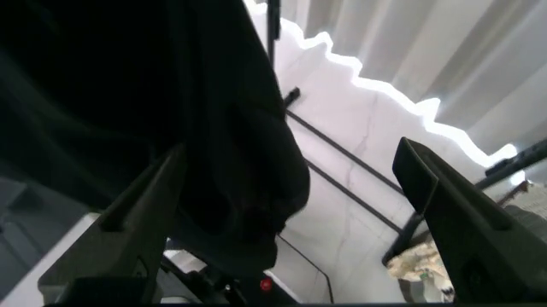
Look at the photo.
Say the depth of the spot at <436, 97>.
Roughly 1047 millimetres.
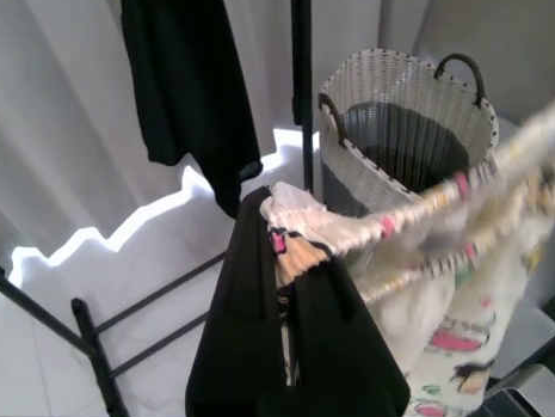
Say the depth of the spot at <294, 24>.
Roughly 708 millimetres.
